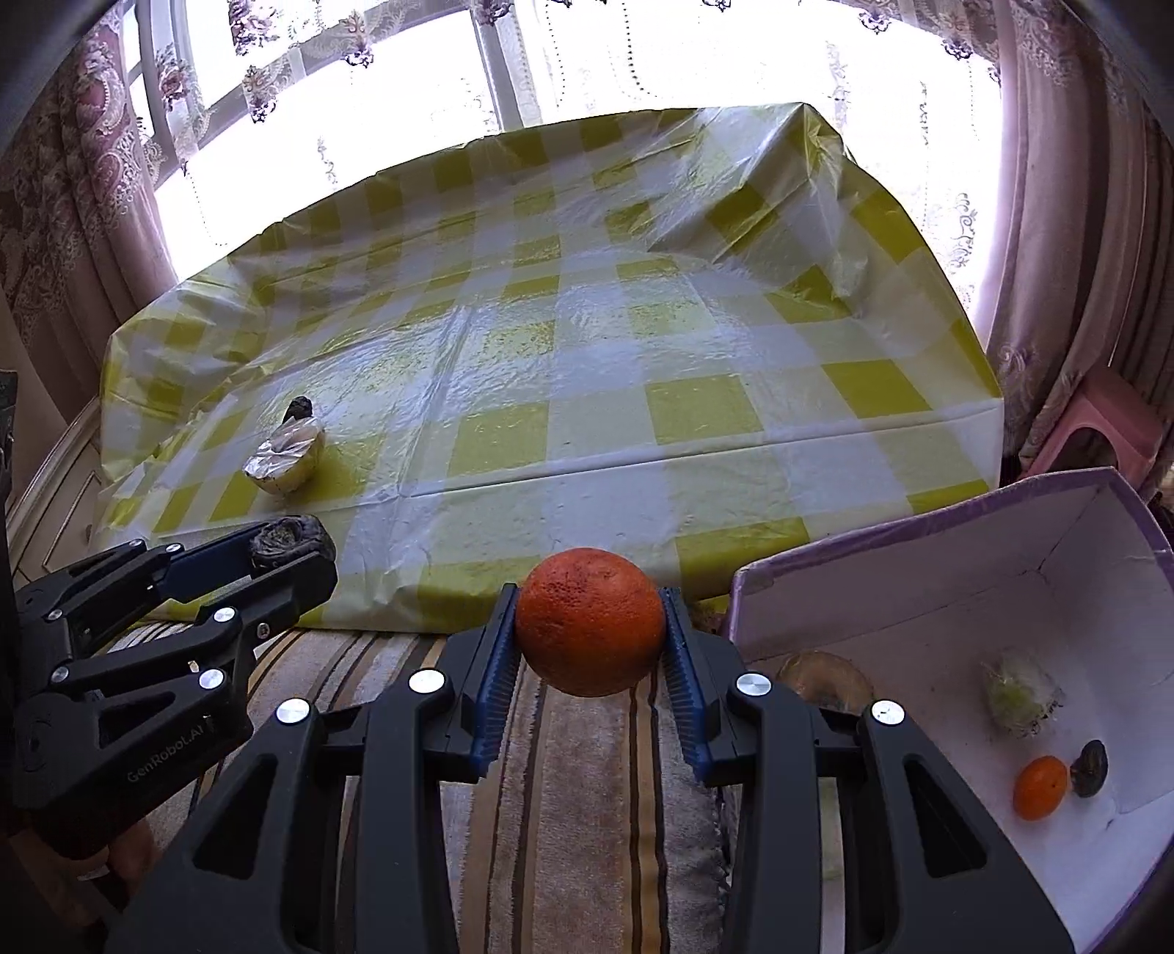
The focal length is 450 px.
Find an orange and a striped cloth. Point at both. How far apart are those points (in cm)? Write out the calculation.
Orange: at (588, 624), depth ≈ 9.5 cm
Striped cloth: at (588, 839), depth ≈ 11.4 cm
Offset in the image plane ≈ 8.4 cm
Depth offset = 11.4 − 9.5 = 1.9 cm
Straight-line distance = √(offset in the image plane² + depth offset²) = √(8.4² + 1.9²) = 8.6 cm
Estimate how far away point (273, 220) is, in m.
0.541
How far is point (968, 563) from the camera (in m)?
0.194
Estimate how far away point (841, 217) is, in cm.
25.6
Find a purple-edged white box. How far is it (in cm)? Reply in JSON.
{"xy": [927, 571], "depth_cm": 18.9}
